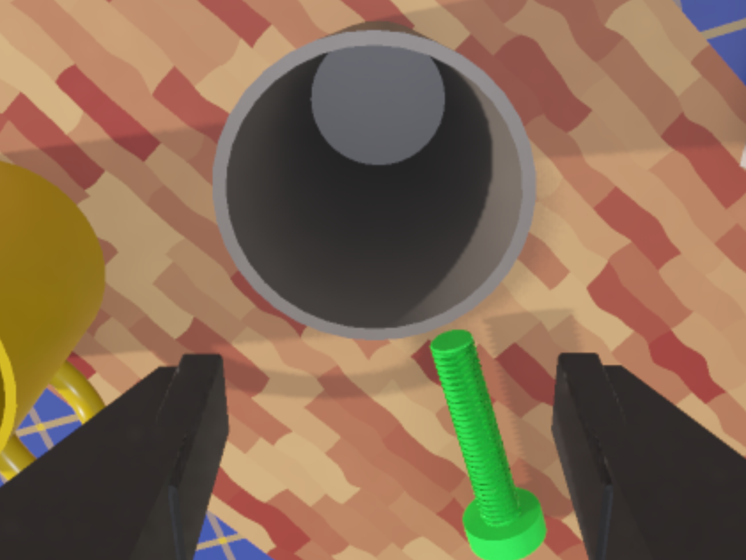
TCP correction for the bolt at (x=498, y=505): 41 millimeters right / 157 millimeters down
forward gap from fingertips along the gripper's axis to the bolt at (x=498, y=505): 167 millimeters
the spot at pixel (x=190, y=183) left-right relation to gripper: left
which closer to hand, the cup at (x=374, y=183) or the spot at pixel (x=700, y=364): the cup at (x=374, y=183)
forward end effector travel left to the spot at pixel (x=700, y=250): 193 millimeters
